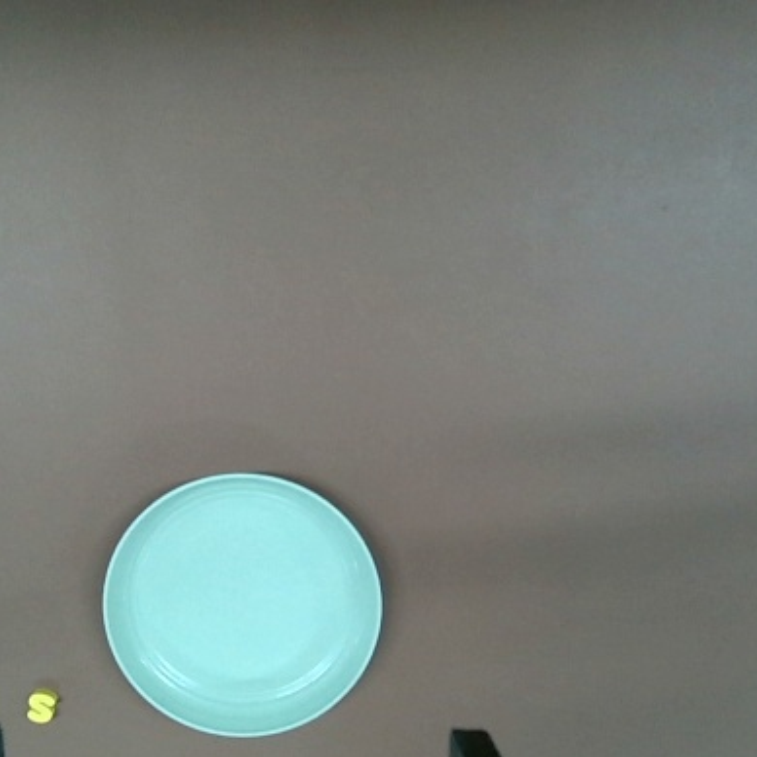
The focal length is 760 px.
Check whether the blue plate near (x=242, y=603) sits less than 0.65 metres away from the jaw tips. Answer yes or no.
yes

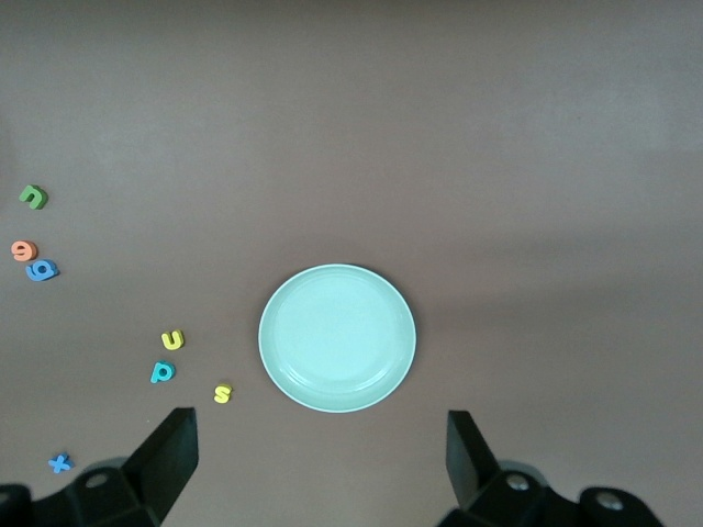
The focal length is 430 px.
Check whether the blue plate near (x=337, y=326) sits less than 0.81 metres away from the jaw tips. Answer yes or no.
yes

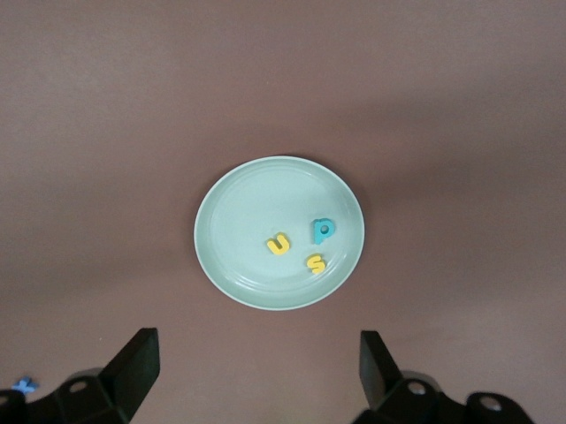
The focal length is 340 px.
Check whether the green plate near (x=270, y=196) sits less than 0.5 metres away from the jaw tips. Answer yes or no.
yes

